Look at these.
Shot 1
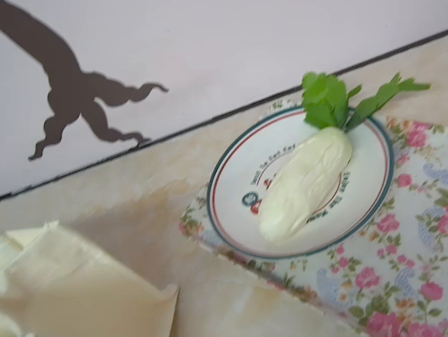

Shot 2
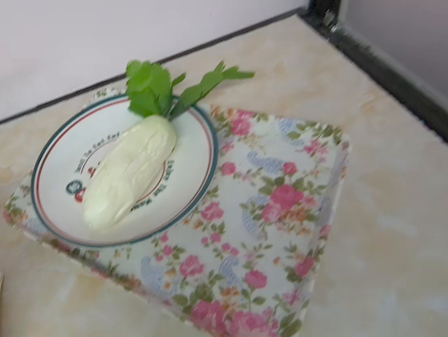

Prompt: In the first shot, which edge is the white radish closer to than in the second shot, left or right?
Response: right

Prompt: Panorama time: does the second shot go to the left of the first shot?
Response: no

